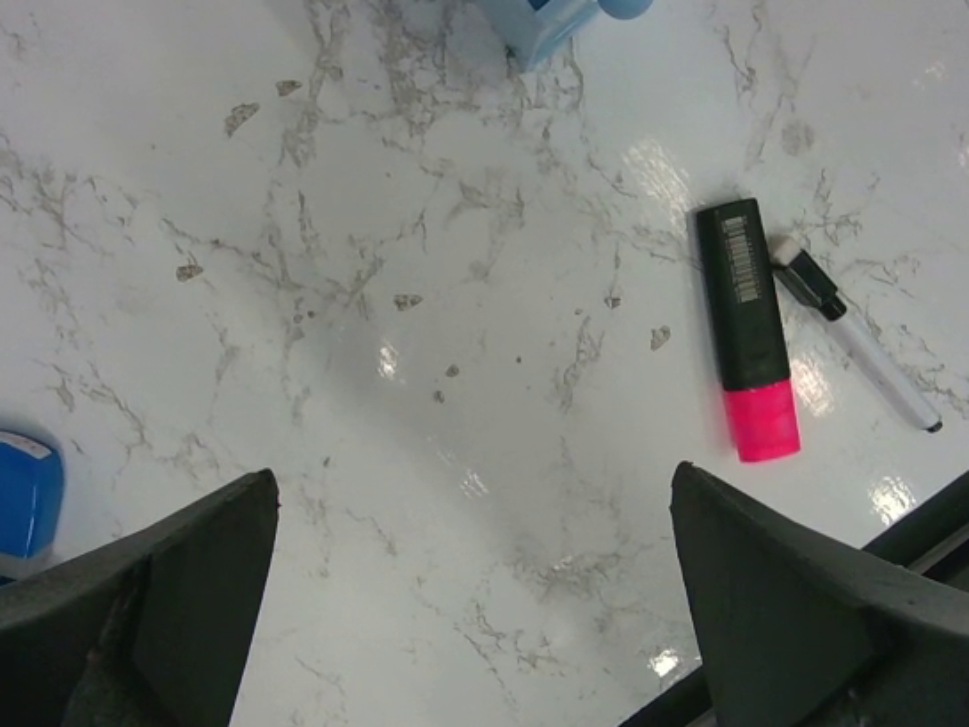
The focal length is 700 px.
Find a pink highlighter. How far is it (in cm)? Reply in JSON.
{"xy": [751, 354], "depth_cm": 27.5}
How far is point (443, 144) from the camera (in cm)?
26.5
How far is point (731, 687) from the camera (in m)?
0.114
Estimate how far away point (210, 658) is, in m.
0.113
